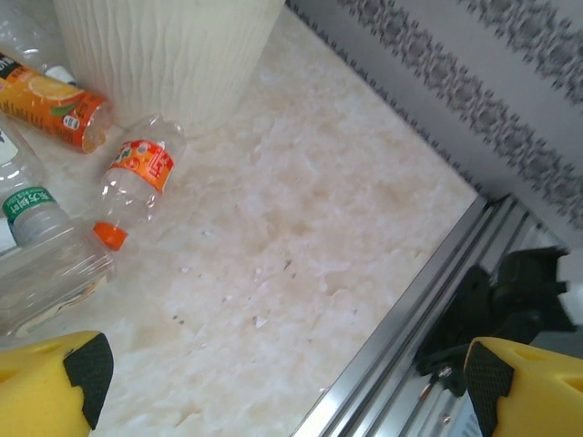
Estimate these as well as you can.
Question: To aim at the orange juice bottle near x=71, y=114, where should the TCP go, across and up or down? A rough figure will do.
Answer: 0.22 m to the left, 0.01 m up

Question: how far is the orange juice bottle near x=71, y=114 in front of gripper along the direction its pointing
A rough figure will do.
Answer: 0.30 m

